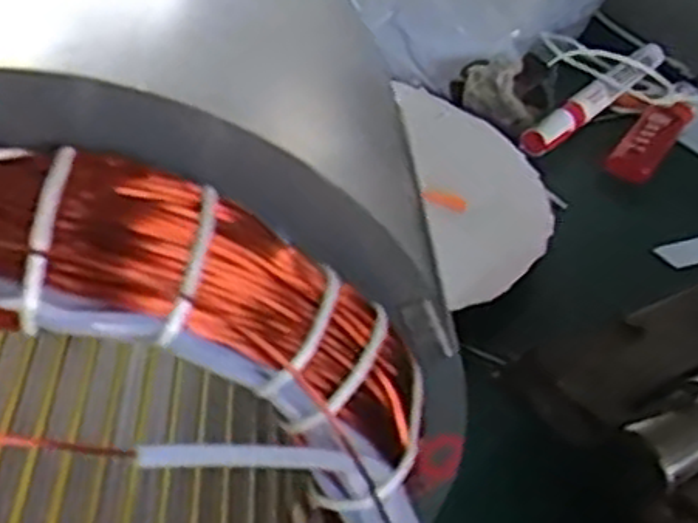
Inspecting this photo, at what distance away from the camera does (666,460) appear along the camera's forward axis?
0.822 ft

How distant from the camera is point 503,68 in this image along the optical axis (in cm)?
45.3

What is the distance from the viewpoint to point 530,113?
18.09 inches

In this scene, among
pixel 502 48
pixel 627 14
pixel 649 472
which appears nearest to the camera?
pixel 649 472

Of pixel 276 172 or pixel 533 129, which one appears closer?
pixel 276 172

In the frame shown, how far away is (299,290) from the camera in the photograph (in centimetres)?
14.3

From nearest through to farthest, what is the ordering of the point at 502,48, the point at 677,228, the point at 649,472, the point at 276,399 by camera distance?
the point at 276,399 → the point at 649,472 → the point at 677,228 → the point at 502,48

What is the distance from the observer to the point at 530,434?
0.951 ft

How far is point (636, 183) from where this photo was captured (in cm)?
46.1

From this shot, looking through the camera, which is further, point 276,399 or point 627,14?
point 627,14

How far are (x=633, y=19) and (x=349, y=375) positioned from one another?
1.606 ft

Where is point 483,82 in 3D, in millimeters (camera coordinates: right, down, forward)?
(63, -84, 459)

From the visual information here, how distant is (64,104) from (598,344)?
0.216 meters

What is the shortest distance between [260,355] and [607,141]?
391mm

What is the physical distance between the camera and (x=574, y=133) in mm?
487

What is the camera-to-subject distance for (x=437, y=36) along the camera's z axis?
18.55 inches

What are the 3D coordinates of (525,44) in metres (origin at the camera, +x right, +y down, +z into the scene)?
(0.090, -0.111, 0.498)

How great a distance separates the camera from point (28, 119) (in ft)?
0.500

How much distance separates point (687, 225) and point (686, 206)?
0.071 feet

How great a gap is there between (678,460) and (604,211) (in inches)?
7.91

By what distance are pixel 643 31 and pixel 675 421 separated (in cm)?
37.5

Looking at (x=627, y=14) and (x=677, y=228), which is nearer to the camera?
(x=677, y=228)

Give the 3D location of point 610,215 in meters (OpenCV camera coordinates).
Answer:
(0.116, -0.020, 0.436)
